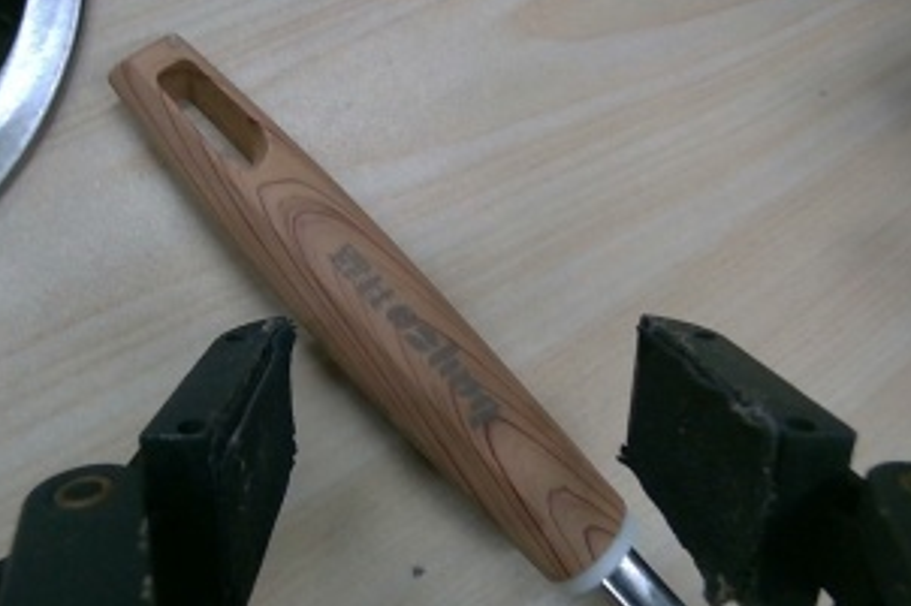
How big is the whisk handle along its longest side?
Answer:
~13.0 centimeters
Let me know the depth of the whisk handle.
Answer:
~11.7 centimeters
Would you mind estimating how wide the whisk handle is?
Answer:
~2.3 centimeters
